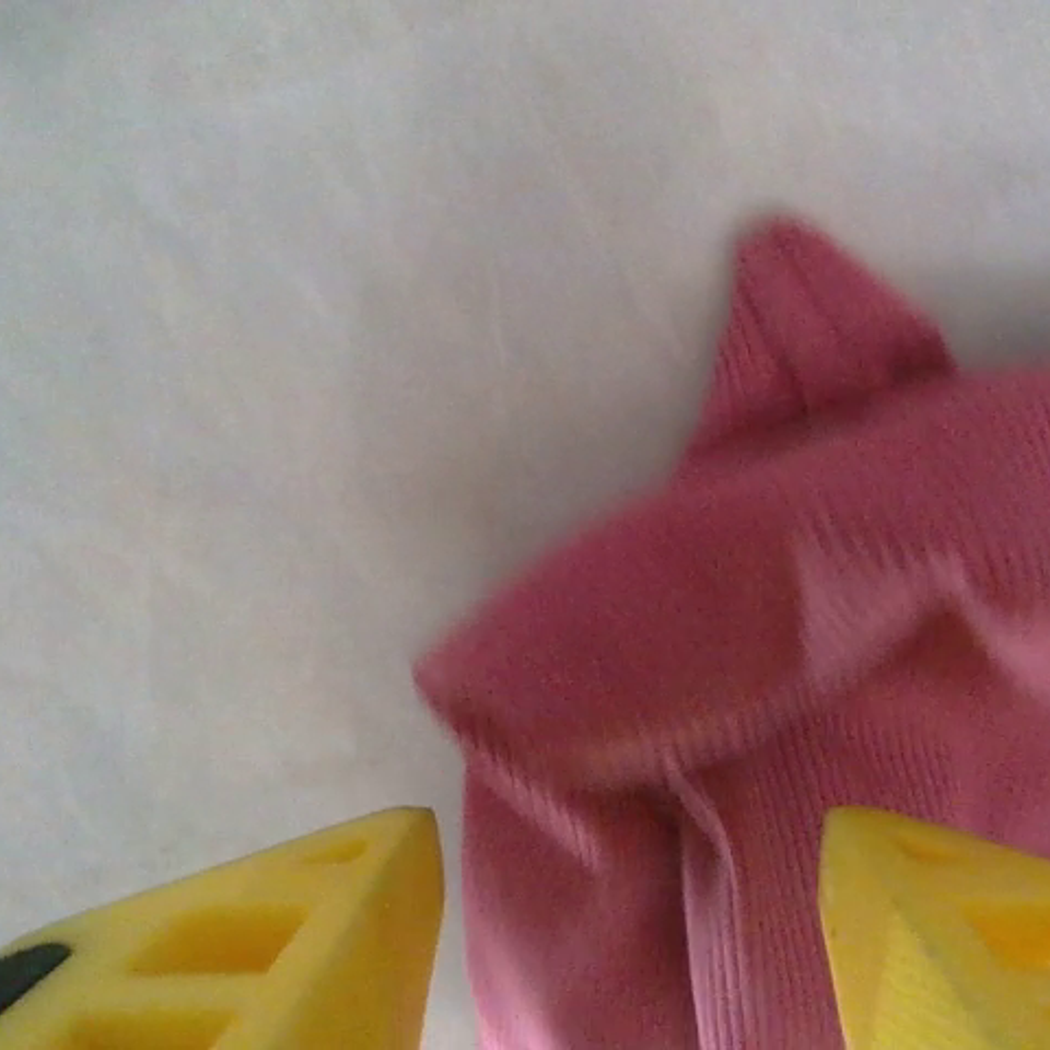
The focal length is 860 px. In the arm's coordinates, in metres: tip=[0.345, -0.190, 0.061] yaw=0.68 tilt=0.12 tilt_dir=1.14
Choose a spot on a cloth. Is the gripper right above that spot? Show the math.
Cloth: pixel (1013, 607)
Going straight down, the gripper lands at: (614, 754)
Gap right in the picture ≈ 0.051 m
Gap up in the picture ≈ 0.017 m
Picture right, in the arm's axes = (cos(yaw), sin(yaw)) = (cos(0.68), sin(0.68)) = (0.778, 0.629)
Picture up, in the arm's axes = (-sin(yaw), cos(yaw)) = (-0.629, 0.778)
Move = gap right × picture right + gap up × picture up = 0.051 × (0.778, 0.629) + 0.017 × (-0.629, 0.778) = (0.029, 0.045) m
Goal = tip + move = (0.345, -0.190) + (0.029, 0.045) = (0.374, -0.145) m
Distance to move = √(0.029² + 0.045²) = 0.054 m
Lined up (within 0.02 m)? 0.054 ≥ 0.02, so no
